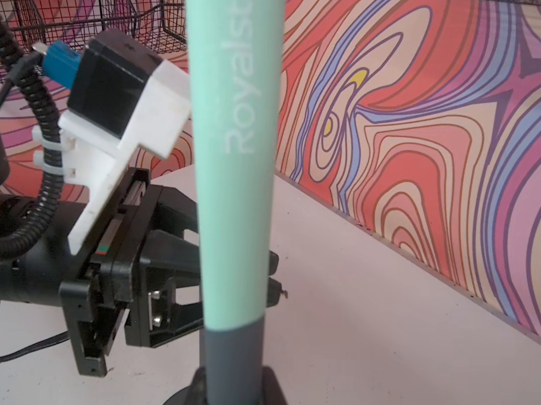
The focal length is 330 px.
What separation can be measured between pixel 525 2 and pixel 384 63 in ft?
0.599

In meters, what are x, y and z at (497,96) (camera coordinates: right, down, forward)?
(0.304, -0.135, 0.492)

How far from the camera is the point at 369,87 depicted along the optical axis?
60.8 centimetres

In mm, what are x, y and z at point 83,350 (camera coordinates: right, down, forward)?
(-93, 68, 156)

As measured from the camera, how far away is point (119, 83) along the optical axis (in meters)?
0.125

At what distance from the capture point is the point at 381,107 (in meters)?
0.604

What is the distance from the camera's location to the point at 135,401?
14.17 inches

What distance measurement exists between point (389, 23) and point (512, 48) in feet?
0.561

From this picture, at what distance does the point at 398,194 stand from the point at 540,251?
0.664ft

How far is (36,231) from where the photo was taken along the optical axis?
147 mm

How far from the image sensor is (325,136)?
70.2 cm

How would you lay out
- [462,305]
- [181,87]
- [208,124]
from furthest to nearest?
1. [462,305]
2. [181,87]
3. [208,124]

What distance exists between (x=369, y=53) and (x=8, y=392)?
67.8 centimetres

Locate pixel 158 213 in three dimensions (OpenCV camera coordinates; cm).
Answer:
(-6.8, 0.6, 19.3)

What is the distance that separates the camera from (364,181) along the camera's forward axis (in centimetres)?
67.0

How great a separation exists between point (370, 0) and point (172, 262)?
55.6cm

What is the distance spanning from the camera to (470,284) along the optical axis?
59.1 cm

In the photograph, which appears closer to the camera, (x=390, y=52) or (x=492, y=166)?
(x=492, y=166)

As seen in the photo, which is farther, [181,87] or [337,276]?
[337,276]

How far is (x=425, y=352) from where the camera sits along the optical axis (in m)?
0.473

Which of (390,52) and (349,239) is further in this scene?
(349,239)

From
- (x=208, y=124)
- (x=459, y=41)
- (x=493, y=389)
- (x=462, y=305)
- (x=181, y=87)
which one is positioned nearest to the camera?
(x=208, y=124)
